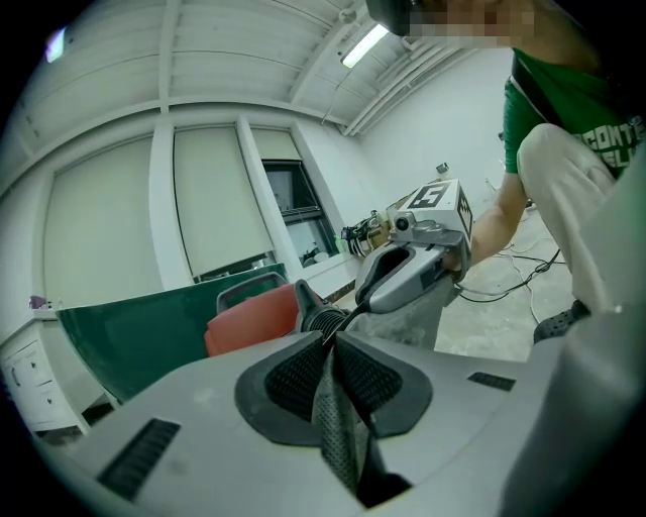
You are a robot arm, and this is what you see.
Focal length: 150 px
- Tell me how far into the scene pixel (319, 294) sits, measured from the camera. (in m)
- Looks like 1.44 meters.
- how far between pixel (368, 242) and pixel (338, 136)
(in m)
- It's about 2.18 meters.
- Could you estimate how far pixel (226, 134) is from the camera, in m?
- That's 1.41 meters.
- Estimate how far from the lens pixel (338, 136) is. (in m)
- Roughly 2.32 meters.
